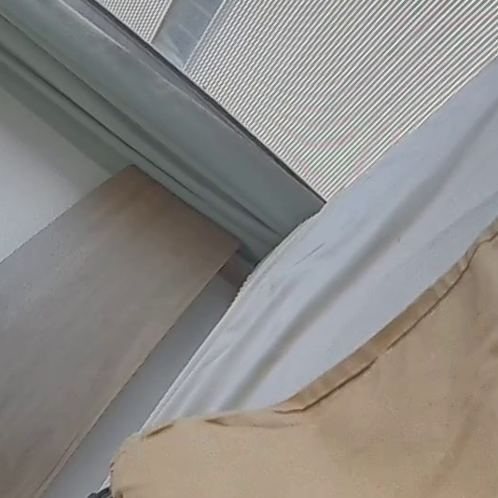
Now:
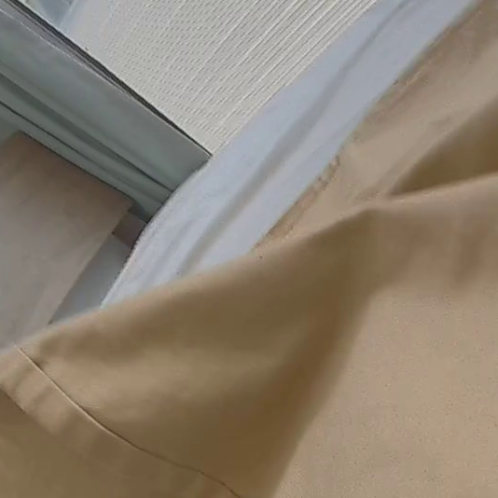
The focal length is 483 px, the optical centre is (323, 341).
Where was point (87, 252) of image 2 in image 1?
[190, 291]
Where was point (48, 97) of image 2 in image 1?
[163, 134]
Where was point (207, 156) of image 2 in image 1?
[319, 204]
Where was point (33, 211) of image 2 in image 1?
[140, 246]
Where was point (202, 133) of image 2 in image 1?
[316, 178]
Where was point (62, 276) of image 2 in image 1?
[162, 314]
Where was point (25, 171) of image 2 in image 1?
[136, 205]
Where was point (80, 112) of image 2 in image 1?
[194, 151]
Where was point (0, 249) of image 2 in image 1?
[103, 282]
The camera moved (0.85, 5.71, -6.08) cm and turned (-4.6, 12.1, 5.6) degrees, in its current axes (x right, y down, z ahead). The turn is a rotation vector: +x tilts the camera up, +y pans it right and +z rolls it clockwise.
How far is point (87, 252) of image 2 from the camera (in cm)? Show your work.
In image 1: (190, 291)
Lens distortion: too large to triangulate
Estimated depth ≈ 115.9 cm
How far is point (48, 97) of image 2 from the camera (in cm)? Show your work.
In image 1: (163, 134)
Lens distortion: too large to triangulate
Estimated depth ≈ 104.7 cm
